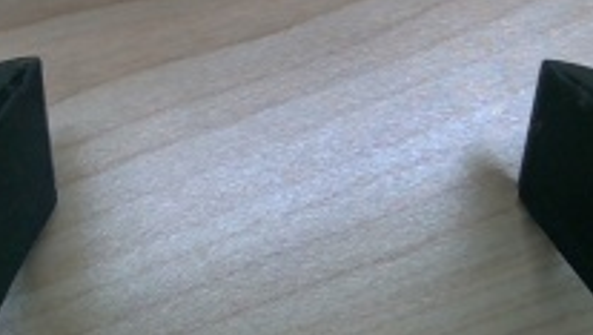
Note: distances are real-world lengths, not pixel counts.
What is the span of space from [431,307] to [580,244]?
2.5 cm

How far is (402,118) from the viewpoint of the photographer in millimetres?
110

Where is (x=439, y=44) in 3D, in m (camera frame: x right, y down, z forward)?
(0.026, -0.023, 0.116)

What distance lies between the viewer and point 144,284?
0.097 meters

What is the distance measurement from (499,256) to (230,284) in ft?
0.142

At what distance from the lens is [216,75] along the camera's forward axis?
110 millimetres

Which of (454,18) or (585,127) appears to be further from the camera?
(454,18)

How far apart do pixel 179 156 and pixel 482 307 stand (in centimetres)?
5.4

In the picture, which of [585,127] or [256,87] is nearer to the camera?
[585,127]

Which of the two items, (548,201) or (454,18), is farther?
(454,18)

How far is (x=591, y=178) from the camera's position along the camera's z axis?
0.081m

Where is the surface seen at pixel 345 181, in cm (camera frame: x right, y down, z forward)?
(0.8, 0.2, 10.6)

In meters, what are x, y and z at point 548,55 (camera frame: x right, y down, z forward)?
(0.046, -0.021, 0.117)

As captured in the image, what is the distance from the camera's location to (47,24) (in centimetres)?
11.0

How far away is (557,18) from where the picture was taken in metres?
0.120

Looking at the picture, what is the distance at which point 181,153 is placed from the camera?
0.105 meters

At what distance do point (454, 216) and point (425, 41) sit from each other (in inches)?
1.30

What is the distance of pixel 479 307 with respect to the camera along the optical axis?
0.101m

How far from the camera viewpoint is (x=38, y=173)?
82 millimetres

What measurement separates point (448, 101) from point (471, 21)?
1.8cm

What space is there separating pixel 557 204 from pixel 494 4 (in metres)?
0.049
